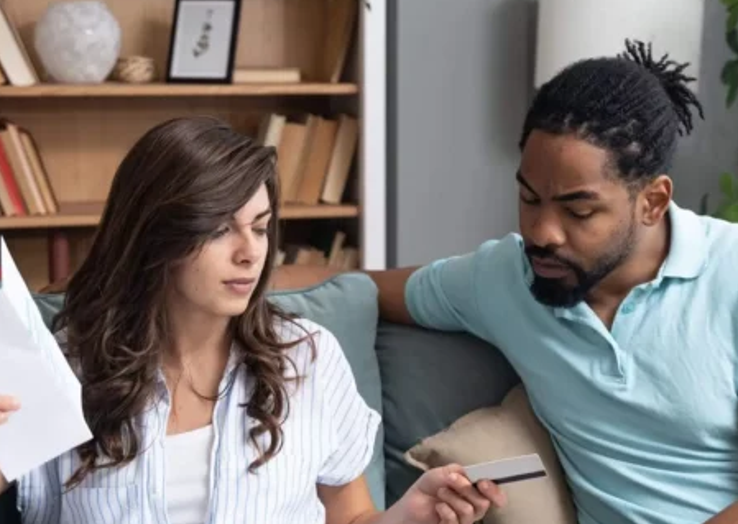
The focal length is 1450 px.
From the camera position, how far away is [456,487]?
158cm

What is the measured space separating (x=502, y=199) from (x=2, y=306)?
2617 mm

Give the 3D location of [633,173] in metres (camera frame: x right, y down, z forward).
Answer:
(0.33, -0.11, 1.82)

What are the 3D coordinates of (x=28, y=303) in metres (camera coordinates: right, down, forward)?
(-0.35, 0.04, 1.50)

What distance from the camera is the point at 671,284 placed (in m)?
1.83

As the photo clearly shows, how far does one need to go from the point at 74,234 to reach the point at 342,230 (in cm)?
69

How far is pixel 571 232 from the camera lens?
1.80 m

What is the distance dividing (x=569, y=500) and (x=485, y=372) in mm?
228

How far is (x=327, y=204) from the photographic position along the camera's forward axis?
3771 millimetres

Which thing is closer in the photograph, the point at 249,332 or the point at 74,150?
the point at 249,332

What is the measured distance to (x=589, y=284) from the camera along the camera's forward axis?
71.4 inches

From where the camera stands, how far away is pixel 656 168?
1851 millimetres

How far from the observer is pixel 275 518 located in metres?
1.71

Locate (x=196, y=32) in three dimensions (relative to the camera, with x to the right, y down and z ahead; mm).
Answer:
(-430, -573, 3670)

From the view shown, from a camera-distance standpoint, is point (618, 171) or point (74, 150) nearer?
point (618, 171)

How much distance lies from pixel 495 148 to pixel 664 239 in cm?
202

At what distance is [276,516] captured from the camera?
67.5 inches

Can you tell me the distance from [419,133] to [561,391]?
2003 mm

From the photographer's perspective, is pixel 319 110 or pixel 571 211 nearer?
pixel 571 211

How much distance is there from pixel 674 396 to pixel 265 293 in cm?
52

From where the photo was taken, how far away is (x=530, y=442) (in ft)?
6.21
